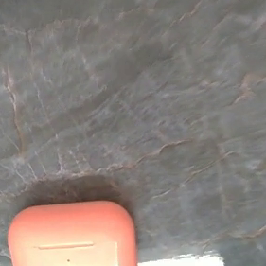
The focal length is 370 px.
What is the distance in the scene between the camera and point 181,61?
16.8cm

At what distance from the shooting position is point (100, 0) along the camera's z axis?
165 millimetres

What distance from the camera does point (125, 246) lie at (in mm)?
166

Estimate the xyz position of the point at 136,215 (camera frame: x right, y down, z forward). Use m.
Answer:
(0.002, 0.040, 0.181)

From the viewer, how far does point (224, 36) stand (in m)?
0.17

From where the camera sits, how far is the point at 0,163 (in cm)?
17.9

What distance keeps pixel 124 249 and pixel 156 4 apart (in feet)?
0.36

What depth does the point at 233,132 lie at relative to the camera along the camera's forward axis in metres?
0.17

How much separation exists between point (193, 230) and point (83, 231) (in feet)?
0.18

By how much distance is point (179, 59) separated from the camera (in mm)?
168

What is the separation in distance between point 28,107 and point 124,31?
5.7 cm

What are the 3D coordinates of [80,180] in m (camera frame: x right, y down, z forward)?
(-0.026, 0.023, 0.179)

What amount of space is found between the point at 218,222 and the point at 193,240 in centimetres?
1.5

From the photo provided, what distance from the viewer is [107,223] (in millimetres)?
165
